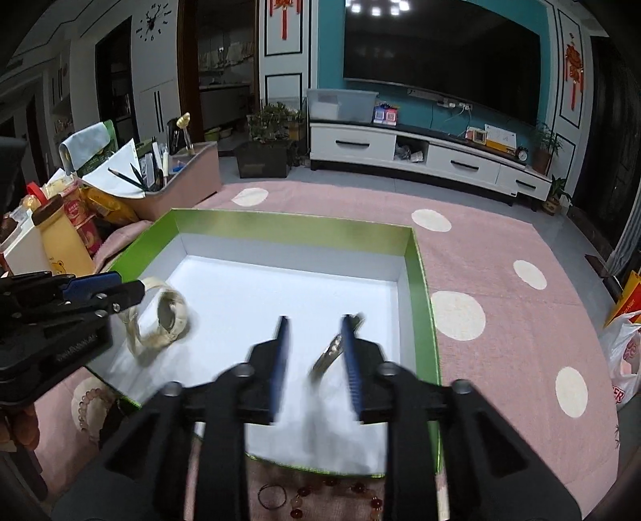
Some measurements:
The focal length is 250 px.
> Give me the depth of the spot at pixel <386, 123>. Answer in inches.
59.5 inches
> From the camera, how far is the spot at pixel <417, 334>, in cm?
16.3 centimetres
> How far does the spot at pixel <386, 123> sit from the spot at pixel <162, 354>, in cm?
181.6 centimetres
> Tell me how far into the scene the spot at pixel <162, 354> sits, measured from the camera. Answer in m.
0.189 metres
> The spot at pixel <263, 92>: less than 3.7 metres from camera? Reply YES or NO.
YES
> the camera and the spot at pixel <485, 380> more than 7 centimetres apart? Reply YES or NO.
YES
